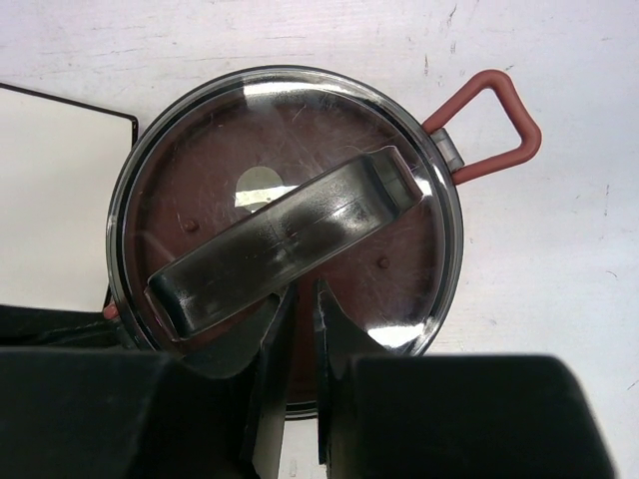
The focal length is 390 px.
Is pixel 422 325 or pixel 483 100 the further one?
pixel 483 100

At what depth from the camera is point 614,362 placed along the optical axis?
30.3 cm

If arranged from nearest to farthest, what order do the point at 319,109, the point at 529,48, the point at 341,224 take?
the point at 341,224, the point at 319,109, the point at 529,48

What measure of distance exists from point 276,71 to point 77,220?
0.766 ft

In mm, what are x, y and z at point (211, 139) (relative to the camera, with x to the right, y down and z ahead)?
(-45, -44, 162)

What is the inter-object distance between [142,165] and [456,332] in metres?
0.253

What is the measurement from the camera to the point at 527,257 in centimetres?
30.2

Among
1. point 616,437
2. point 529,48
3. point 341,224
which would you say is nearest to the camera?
point 616,437

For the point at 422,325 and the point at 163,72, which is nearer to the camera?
the point at 422,325

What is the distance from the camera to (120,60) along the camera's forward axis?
11.87 inches

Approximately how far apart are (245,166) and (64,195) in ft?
0.726

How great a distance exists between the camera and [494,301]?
0.303 m

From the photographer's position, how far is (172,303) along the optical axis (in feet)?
0.410

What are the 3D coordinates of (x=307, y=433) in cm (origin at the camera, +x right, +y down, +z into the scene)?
(-1.0, 14.9, 30.9)

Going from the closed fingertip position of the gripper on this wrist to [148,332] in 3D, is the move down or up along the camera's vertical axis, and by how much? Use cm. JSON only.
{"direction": "down", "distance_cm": 1.9}

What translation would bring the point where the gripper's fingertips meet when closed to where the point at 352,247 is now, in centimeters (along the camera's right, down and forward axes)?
(1.9, -1.6, 0.6)

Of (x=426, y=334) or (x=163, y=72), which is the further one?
(x=163, y=72)

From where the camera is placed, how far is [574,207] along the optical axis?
30.1 centimetres

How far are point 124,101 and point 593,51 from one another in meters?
0.365

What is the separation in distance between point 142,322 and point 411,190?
0.386 feet

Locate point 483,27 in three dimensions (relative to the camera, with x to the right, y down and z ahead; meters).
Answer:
(0.126, -0.168, 0.298)

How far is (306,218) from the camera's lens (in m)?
0.123

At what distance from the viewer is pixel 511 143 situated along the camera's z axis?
300 millimetres

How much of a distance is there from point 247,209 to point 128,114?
0.186 m

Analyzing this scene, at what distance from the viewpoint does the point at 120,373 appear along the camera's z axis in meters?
0.038

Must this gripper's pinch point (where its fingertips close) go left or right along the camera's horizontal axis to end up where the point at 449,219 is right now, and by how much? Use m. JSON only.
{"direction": "right", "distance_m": 0.058}

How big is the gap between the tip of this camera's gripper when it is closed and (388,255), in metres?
0.037
